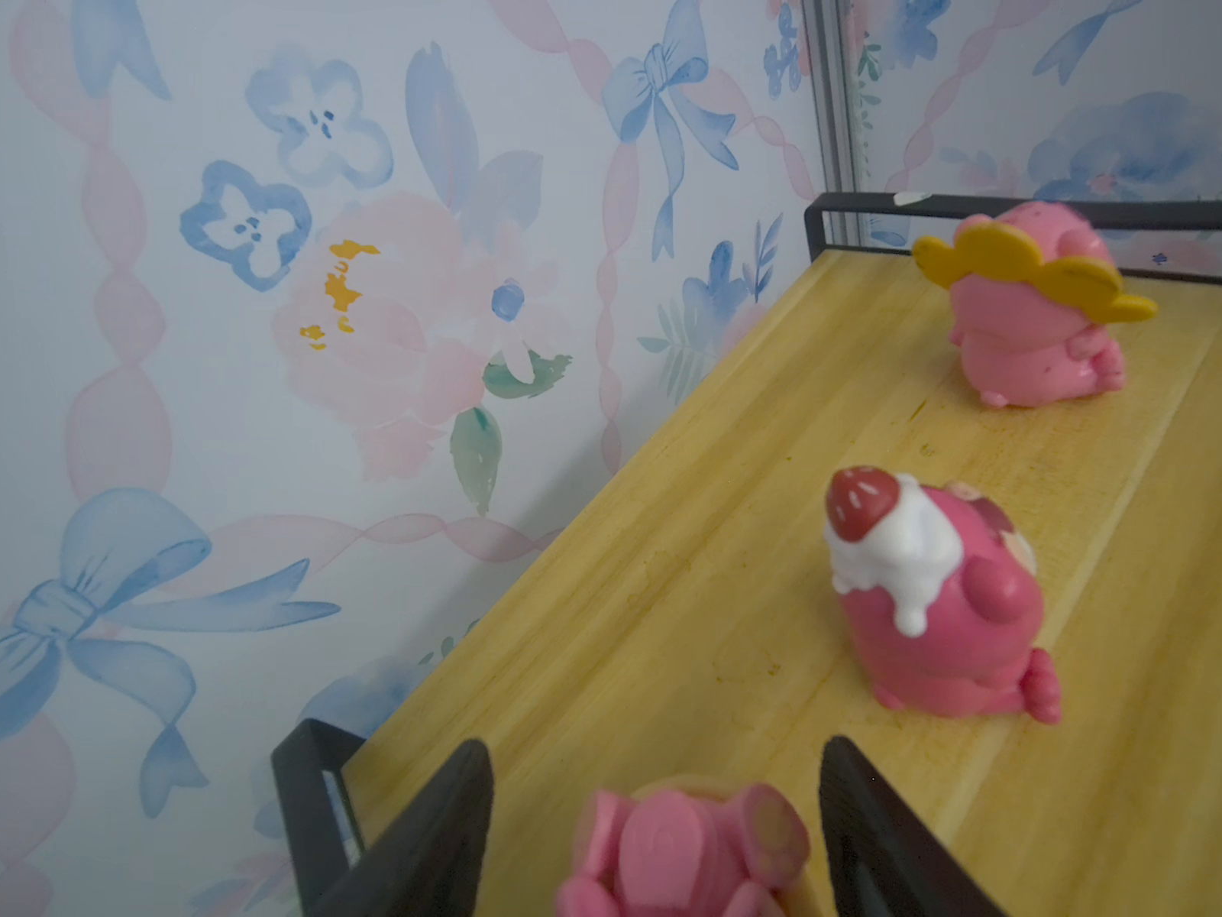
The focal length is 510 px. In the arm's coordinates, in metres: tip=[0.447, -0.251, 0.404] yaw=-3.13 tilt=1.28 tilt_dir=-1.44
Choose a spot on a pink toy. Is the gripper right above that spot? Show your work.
Pink toy: pixel (680, 850)
Where the gripper would land: (670, 781)
Gap right in the picture ≈ 0.003 m
Gap up in the picture ≈ -0.011 m
Picture right, in the arm's axes = (cos(yaw), sin(yaw)) = (cos(-3.13), sin(-3.13)) = (-1.000, -0.012)
Picture up, in the arm's axes = (-sin(yaw), cos(yaw)) = (0.012, -1.000)
Move = gap right × picture right + gap up × picture up = 0.003 × (-1.000, -0.012) + (-0.011) × (0.012, -1.000) = (-0.003, 0.011) m
Target = tip + move = (0.447, -0.251) + (-0.003, 0.011) = (0.444, -0.240) m
Length of the move = √((-0.003)² + 0.011²) = 0.011 m
Lined up (within 0.02 m)? 0.011 < 0.02, so yes
